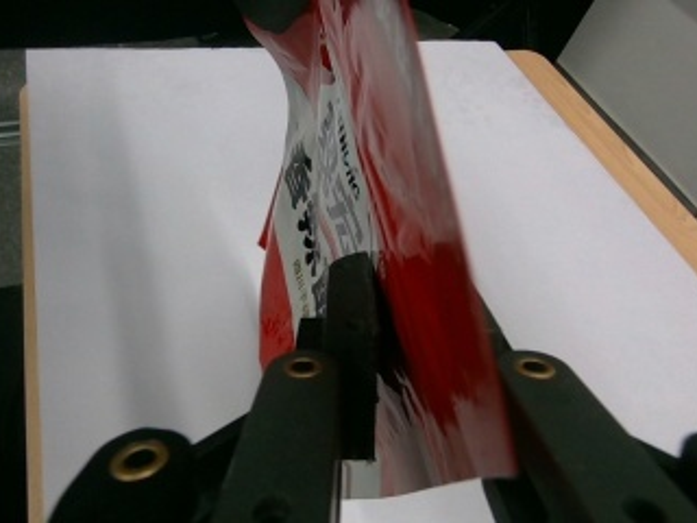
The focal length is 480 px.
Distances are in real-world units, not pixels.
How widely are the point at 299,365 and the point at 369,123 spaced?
0.05m

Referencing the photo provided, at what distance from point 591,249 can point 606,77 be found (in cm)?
135.1

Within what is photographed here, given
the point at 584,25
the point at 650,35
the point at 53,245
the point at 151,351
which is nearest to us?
the point at 151,351

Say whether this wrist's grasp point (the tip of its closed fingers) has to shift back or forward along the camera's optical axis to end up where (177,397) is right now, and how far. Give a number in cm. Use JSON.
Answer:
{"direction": "forward", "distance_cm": 15.9}

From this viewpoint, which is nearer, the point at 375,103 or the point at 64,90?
the point at 375,103

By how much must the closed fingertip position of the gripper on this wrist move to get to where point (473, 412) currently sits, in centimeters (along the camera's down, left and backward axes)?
(1.5, -0.8, 4.5)

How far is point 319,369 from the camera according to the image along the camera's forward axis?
2.85 inches

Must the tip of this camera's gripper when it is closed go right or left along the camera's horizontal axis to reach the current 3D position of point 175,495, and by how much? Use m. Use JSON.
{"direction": "left", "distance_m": 0.030}

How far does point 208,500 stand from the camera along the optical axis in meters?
0.06

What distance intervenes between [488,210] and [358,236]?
32.5cm

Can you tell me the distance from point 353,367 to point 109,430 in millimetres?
231

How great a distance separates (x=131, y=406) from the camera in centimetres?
26.4

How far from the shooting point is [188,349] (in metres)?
0.29

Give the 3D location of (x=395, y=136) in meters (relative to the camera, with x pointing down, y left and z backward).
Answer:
(-0.021, -0.008, -0.078)

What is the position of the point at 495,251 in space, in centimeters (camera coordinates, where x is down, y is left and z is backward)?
(-0.8, -11.8, -38.0)

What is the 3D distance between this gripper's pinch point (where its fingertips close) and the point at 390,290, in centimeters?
2.4

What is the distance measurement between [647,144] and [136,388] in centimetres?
160.8

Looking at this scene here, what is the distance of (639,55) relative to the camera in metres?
1.36

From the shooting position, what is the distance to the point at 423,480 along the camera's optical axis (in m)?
0.08

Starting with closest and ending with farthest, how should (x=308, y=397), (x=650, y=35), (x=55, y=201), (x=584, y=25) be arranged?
(x=308, y=397) → (x=55, y=201) → (x=650, y=35) → (x=584, y=25)

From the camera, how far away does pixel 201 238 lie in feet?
1.11

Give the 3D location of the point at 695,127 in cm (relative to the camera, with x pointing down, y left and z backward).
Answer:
(-37.2, -96.5, -129.5)

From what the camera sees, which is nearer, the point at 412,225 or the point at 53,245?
the point at 412,225

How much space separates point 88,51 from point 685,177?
1.54 meters

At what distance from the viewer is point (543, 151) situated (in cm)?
46.8

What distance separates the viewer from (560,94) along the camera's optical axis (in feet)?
1.84

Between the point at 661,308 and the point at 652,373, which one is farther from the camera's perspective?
the point at 661,308
